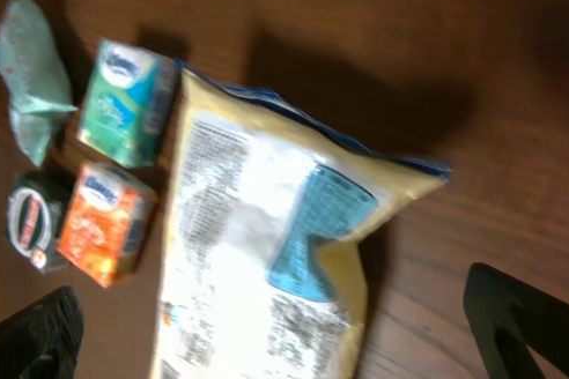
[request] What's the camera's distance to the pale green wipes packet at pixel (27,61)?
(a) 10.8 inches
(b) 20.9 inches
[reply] (a) 10.8 inches
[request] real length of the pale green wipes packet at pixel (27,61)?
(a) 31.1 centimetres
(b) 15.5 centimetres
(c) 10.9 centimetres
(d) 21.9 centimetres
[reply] (c) 10.9 centimetres
